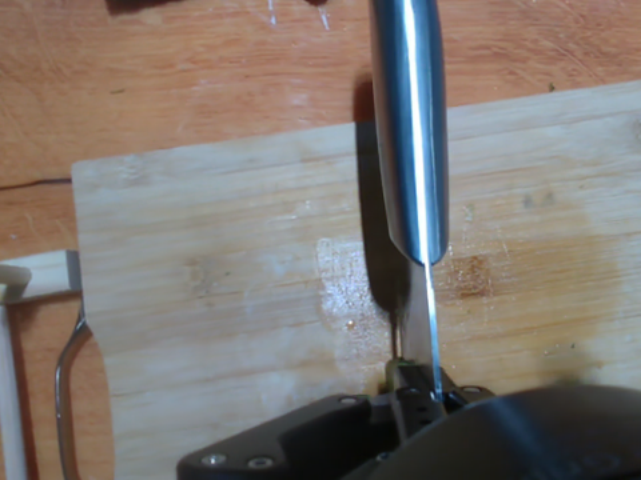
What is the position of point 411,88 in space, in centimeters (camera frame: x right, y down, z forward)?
(2.9, -4.7, 18.9)

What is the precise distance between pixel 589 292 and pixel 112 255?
0.713ft

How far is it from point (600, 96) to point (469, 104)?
0.059 metres

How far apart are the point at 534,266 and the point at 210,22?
203 millimetres

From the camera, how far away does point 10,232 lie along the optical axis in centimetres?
30.2

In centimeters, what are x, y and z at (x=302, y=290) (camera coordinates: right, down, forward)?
(-0.8, 2.3, 27.8)

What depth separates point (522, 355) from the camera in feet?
0.879

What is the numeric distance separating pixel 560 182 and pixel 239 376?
17.1 centimetres

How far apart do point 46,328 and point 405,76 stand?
21.5 cm

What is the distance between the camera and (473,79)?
0.307m

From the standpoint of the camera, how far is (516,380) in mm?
266

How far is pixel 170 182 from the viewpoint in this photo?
0.286 meters

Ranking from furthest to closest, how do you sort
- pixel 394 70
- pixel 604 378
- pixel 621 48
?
pixel 621 48
pixel 604 378
pixel 394 70

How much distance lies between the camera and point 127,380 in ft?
0.897

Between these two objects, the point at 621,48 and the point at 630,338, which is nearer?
the point at 630,338

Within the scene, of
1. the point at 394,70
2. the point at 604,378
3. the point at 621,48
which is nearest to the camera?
the point at 394,70

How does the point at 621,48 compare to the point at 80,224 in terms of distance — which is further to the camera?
the point at 621,48

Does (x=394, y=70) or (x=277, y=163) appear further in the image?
(x=277, y=163)

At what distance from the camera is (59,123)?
1.016 feet

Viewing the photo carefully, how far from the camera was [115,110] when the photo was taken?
1.018 feet

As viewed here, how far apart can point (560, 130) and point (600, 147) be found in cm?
1.9

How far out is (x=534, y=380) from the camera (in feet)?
0.873

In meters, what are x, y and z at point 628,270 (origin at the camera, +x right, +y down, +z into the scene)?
(0.137, 0.013, 0.270)
